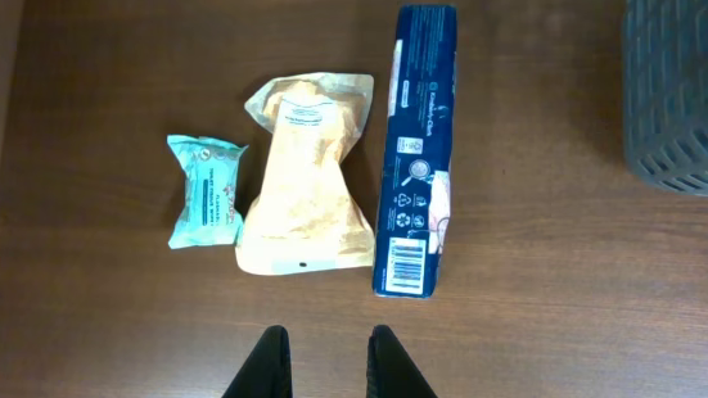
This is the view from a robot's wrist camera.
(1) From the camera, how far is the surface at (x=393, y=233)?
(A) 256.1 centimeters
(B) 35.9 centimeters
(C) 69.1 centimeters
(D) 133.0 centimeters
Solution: B
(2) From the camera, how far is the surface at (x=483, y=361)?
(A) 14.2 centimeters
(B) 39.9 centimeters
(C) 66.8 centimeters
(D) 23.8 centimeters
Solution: B
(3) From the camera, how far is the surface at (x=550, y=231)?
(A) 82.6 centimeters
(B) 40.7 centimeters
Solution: B
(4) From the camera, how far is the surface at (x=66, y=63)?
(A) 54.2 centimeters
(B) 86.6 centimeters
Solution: A
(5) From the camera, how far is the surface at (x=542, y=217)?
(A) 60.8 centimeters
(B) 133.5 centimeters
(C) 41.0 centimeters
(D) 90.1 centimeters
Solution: C
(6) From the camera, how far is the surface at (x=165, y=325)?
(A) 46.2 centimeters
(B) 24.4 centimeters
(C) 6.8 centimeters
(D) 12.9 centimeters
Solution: A
